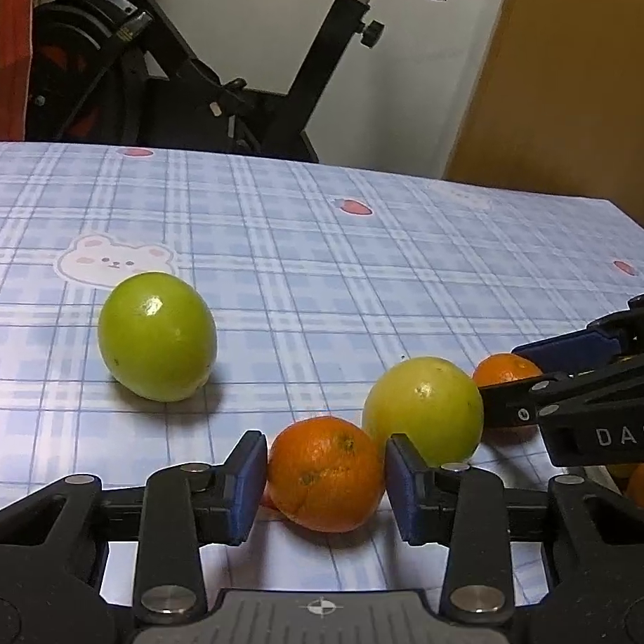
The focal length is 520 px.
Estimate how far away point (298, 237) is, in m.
0.33
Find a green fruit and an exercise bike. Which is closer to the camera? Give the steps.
Green fruit: pixel (154, 322), depth: about 17.8 cm
Exercise bike: pixel (95, 37), depth: about 87.7 cm
Comparison: 17.8 < 87.7
Closer to the camera: green fruit
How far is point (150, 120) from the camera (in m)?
1.01
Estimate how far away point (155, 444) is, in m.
0.18
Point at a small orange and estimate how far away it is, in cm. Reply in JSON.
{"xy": [326, 468], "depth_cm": 15.4}
